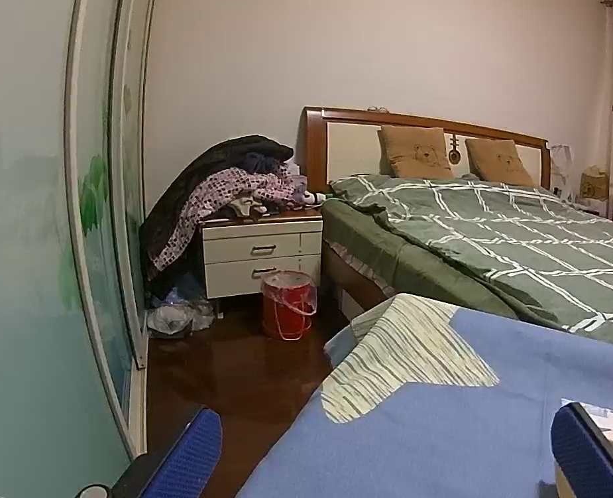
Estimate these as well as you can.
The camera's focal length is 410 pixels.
Guess how far point (77, 469) is from the lens.
0.54 m
Guess how far point (251, 208) is from the lens.
1.87 m
Guess how far point (350, 138) is from the lens.
2.24 m
Guess how far point (566, 128) is from the lens.
2.72 m
Guess how far point (93, 44) is from the lens.
0.90 m
Guess how far point (127, 148) is from the lens.
1.55 m
